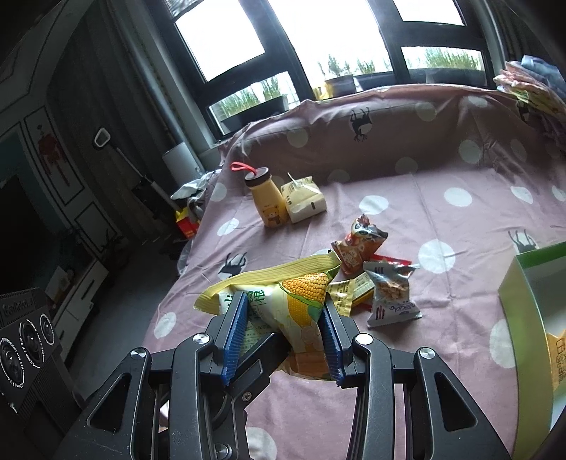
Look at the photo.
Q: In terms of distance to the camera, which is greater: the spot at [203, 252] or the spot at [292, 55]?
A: the spot at [292, 55]
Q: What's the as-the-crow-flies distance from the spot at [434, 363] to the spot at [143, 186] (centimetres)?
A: about 145.8 centimeters
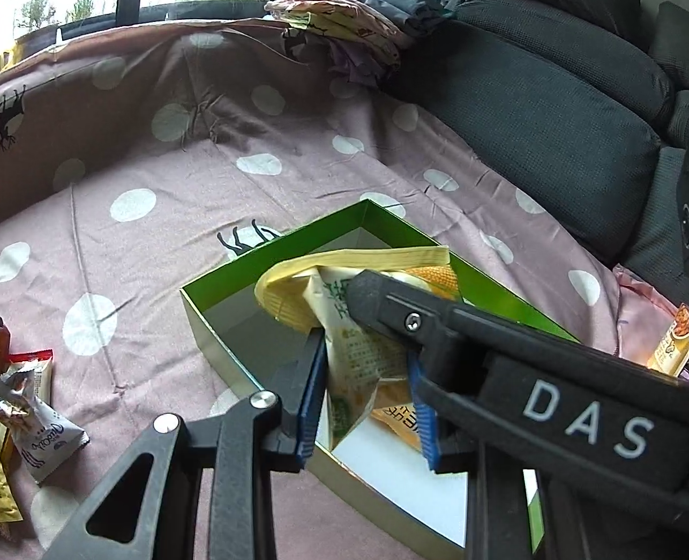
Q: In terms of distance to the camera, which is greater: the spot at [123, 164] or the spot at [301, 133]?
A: the spot at [301, 133]
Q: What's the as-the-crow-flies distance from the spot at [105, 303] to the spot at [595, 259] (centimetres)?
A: about 75.9 centimeters
